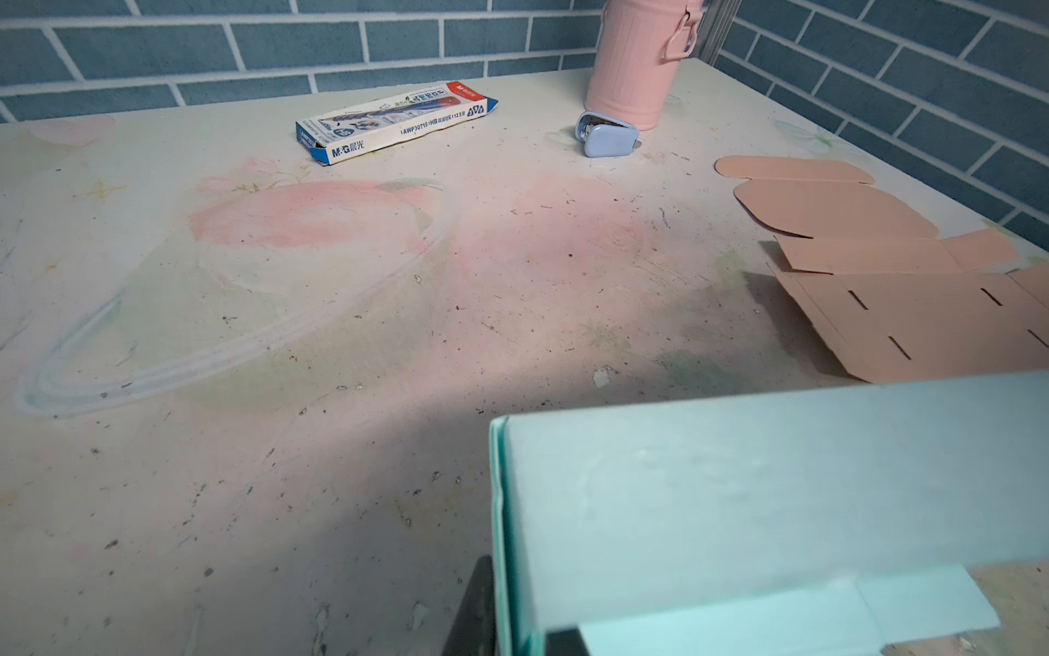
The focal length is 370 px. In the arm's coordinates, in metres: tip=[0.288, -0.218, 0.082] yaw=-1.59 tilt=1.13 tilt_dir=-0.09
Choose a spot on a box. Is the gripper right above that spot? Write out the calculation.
Box: at (362, 128)
Going straight down, the gripper lands at: (507, 571)
Error right in the image: about -0.120 m
Error up in the image: about 0.334 m
Image right, in the arm's axes = (cos(yaw), sin(yaw)) = (cos(-1.59), sin(-1.59)) = (-0.019, -1.000)
Image up, in the arm's axes = (-sin(yaw), cos(yaw)) = (1.000, -0.019)
Move = error right * image right + error up * image up = -0.120 * (-0.019, -1.000) + 0.334 * (1.000, -0.019) = (0.336, 0.114) m
New position = tip + move = (0.288, -0.218) + (0.336, 0.114) = (0.624, -0.104) m
Length of the move = sqrt(0.336^2 + 0.114^2) = 0.355 m
Lined up (within 0.02 m)? 0.355 >= 0.02, so no
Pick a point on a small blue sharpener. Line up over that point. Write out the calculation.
Small blue sharpener: at (606, 135)
Going straight down, the gripper lands at: (507, 571)
Error right in the image: about 0.108 m
Error up in the image: about 0.370 m
Image right, in the arm's axes = (cos(yaw), sin(yaw)) = (cos(-1.59), sin(-1.59)) = (-0.019, -1.000)
Image up, in the arm's axes = (-sin(yaw), cos(yaw)) = (1.000, -0.019)
Move = error right * image right + error up * image up = 0.108 * (-0.019, -1.000) + 0.370 * (1.000, -0.019) = (0.368, -0.115) m
New position = tip + move = (0.288, -0.218) + (0.368, -0.115) = (0.656, -0.333) m
Length of the move = sqrt(0.368^2 + (-0.115)^2) = 0.386 m
Lined up already (within 0.02 m)? 0.386 >= 0.02, so no
